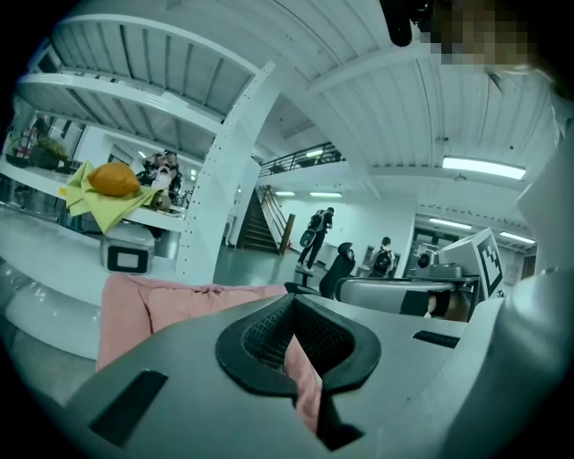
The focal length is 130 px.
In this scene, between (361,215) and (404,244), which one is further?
(361,215)

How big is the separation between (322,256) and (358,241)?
3.768ft

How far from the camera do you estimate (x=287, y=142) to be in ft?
13.171

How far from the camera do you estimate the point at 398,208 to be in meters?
2.912

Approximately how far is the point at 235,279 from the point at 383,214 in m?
3.670

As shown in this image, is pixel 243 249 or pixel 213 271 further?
pixel 243 249

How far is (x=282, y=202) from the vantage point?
16.624ft

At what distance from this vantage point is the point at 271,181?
495.6 centimetres

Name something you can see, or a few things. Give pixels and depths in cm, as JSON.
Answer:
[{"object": "distant staircase", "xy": [259, 225], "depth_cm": 395.2}]

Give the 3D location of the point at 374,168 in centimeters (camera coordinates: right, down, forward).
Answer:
(176.7, -121.5, 244.9)

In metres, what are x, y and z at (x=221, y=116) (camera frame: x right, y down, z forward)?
(-0.561, -0.920, 0.869)

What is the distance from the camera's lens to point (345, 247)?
1.465 m

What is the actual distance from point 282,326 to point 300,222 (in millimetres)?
4800

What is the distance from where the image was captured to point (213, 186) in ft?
2.918

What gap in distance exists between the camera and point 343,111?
148.8 cm

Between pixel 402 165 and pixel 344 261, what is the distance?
7.424 feet

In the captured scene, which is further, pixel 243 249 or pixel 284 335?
pixel 243 249

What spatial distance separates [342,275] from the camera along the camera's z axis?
4.355 feet
